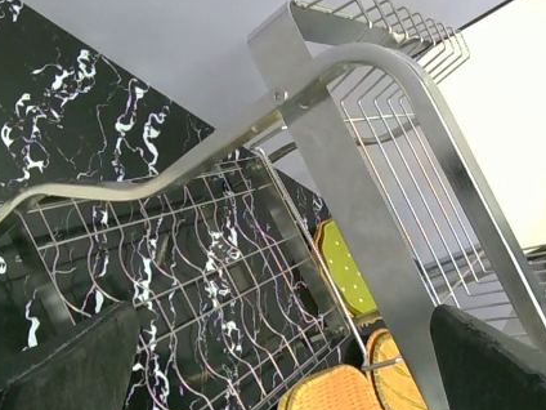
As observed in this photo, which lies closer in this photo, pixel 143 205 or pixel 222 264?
pixel 143 205

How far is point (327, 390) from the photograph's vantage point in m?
0.670

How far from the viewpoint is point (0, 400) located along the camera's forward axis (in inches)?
2.99

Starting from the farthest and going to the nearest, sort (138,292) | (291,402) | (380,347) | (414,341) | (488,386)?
(380,347) → (291,402) → (138,292) → (414,341) → (488,386)

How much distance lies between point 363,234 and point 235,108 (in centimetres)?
55.8

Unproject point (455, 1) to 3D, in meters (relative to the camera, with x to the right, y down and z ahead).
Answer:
(0.223, -0.248, 0.622)

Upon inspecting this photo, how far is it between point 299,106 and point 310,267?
0.506 metres

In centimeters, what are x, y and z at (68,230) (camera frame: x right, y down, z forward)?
(-21.5, 2.7, 53.7)

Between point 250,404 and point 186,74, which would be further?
point 186,74

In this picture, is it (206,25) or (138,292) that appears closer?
(138,292)

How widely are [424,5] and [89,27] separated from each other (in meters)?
0.419

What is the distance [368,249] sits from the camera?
0.242 metres

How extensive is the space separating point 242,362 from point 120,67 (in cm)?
42.7

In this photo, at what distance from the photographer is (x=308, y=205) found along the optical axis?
900mm

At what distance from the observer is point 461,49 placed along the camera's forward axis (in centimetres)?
46.3

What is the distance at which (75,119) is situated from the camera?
609 millimetres

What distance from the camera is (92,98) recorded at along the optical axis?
0.642 meters

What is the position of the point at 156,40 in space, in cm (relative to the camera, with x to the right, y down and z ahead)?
(-15.0, -21.1, 67.0)

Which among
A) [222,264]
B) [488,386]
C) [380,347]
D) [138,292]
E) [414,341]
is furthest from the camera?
[380,347]

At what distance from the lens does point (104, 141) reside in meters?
0.627

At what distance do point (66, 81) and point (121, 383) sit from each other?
0.571 m

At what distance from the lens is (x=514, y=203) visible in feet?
1.481

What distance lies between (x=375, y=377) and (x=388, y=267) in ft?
1.986
